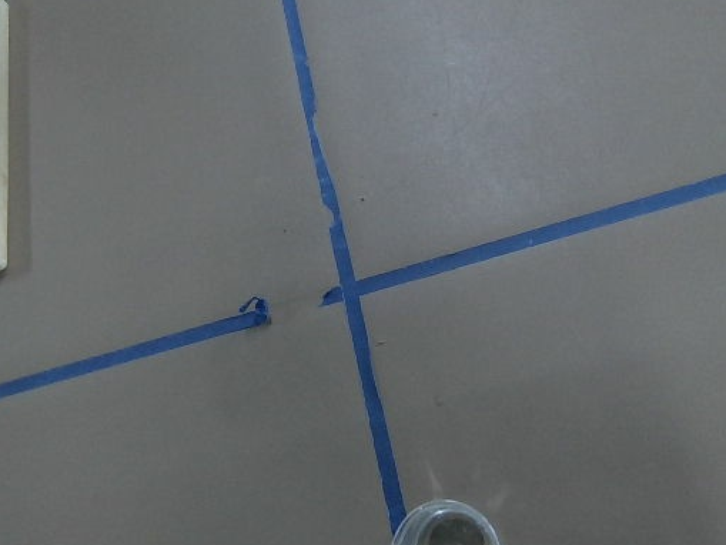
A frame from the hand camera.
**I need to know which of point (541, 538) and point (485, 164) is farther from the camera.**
The farther one is point (485, 164).

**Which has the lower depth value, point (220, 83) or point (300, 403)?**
Point (300, 403) is the nearer one.

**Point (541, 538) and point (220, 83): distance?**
Just about 14.4 in.

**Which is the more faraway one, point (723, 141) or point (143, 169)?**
Point (143, 169) is the more distant one.

